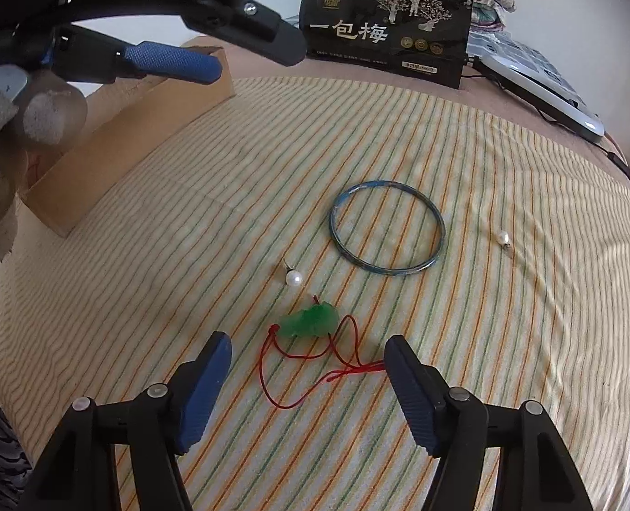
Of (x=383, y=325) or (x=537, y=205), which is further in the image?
(x=537, y=205)

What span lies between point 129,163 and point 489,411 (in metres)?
0.309

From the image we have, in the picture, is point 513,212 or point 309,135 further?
point 309,135

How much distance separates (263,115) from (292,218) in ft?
0.461

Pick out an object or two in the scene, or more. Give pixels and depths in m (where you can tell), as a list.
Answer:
- red cord [357,369]
- striped cloth [461,127]: 0.221 m
- blue bangle [387,230]

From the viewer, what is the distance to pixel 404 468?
0.305 feet

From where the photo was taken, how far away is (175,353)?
0.128 metres

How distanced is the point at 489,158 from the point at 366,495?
25.0 centimetres

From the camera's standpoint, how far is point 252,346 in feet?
0.426

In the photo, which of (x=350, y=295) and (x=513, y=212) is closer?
(x=350, y=295)

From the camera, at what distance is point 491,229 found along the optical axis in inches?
6.23

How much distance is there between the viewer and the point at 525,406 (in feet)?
0.198

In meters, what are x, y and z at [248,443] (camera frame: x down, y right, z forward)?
(0.085, -0.029, 0.104)

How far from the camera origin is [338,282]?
0.478 ft

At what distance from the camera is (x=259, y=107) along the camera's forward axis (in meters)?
0.257

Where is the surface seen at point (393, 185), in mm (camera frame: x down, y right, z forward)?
(-47, 52, 179)

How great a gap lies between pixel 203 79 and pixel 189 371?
0.496ft

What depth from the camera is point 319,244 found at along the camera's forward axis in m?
0.159
